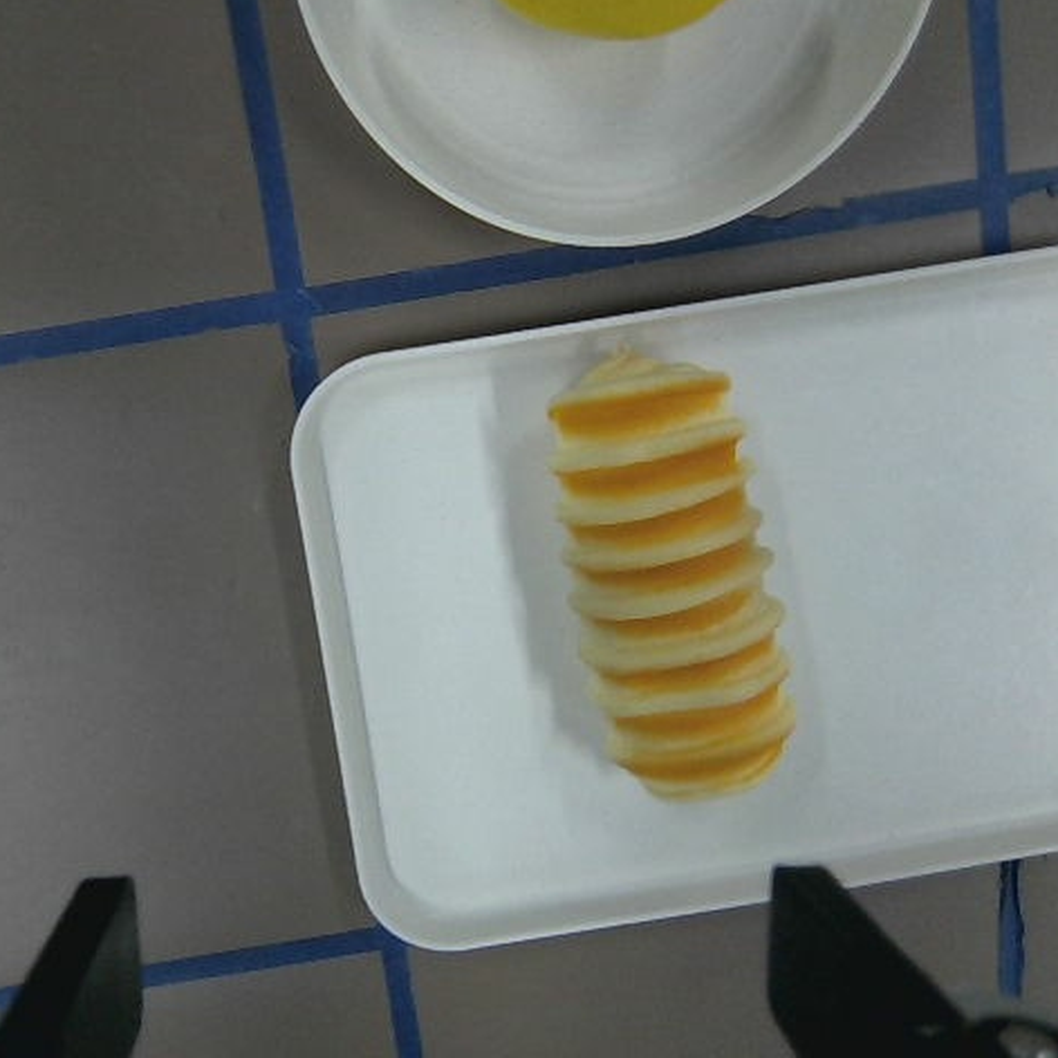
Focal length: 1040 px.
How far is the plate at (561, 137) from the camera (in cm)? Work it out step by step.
Real size ~ 15.4 cm
Edge pixels: (355, 113), (866, 113)
Size in pixels = 866 - 355 = 511 px
Distance = focal length * real size / size in pixels = 1040 * 15.4 / 511 = 31.3 cm
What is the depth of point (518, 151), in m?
0.332
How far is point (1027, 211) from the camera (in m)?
0.347
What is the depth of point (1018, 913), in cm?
40.1
